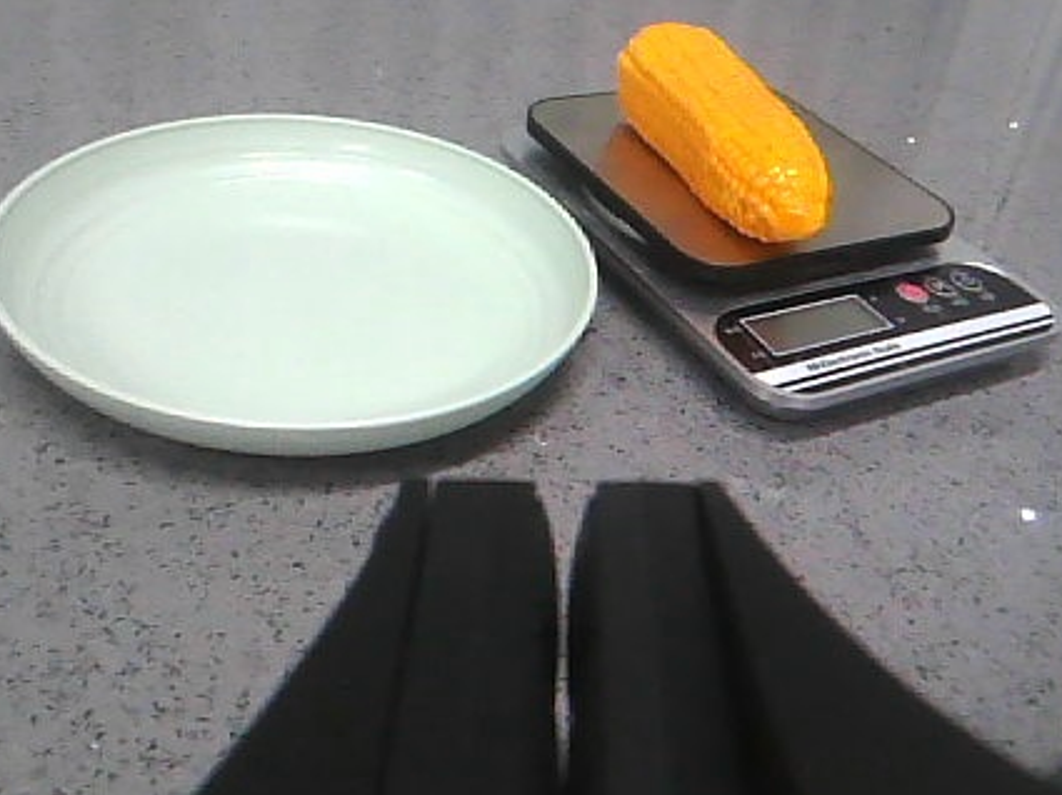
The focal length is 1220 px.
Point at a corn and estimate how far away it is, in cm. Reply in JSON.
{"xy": [700, 106], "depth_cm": 45.5}
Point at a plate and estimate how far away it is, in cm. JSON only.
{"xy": [256, 286], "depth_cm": 42.2}
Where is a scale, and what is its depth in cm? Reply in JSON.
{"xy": [860, 311], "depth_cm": 43.6}
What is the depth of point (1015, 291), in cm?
46.6
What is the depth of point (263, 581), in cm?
31.5
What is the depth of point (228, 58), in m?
0.604
